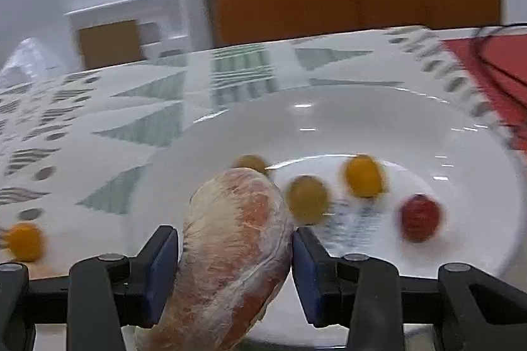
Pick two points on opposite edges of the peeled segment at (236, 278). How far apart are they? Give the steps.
True span ≈ 2.6 cm
Endpoints: (181, 256), (274, 294)
Span in the image = √((274 - 181)² + (294 - 256)²) = 100 px
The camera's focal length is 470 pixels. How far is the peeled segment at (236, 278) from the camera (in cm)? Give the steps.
Distance from the camera = focal length · true span / span in the image = 470 · 2.6 / 100 = 12.2 cm
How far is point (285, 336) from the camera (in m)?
0.153
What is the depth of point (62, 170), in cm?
34.0
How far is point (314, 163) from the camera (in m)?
0.296
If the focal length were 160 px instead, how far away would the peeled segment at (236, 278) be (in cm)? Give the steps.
Distance from the camera = focal length · true span / span in the image = 160 · 2.6 / 100 = 4.2 cm
